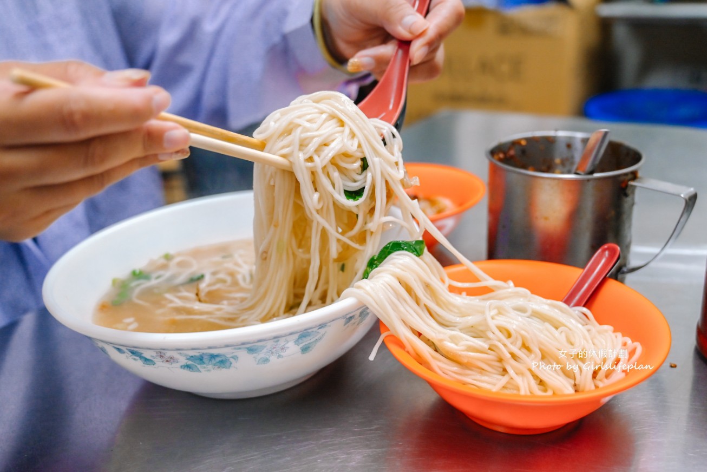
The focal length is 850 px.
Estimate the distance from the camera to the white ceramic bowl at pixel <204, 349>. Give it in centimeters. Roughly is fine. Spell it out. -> forty-six centimetres
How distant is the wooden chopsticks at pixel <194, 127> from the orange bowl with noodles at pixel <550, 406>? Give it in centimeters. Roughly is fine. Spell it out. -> twenty-four centimetres
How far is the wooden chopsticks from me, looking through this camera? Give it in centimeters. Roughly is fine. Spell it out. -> forty-seven centimetres
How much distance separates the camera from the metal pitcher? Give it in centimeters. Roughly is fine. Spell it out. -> fifty-seven centimetres
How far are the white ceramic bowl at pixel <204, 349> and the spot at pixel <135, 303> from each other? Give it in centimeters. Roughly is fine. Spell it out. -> sixteen centimetres
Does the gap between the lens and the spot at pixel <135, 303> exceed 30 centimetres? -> yep
